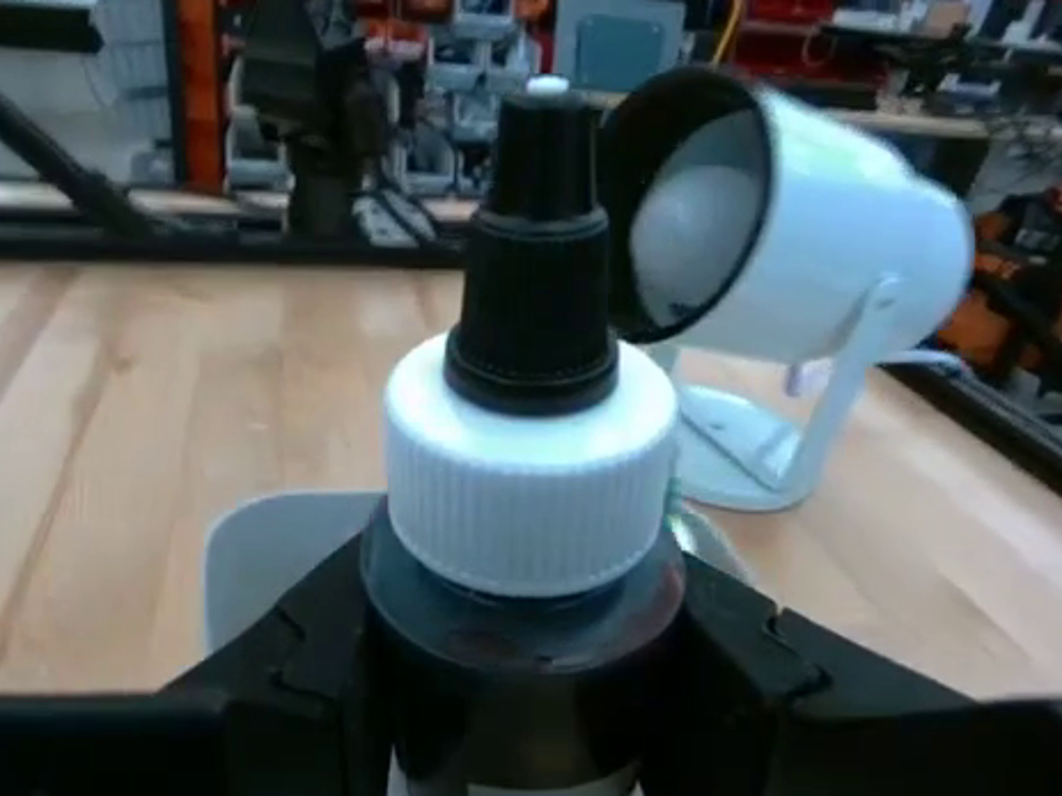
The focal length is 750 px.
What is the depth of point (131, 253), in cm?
53.4
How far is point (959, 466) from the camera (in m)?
0.400
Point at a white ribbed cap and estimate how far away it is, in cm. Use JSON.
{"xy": [524, 492], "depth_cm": 6.6}
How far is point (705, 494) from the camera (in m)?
0.349
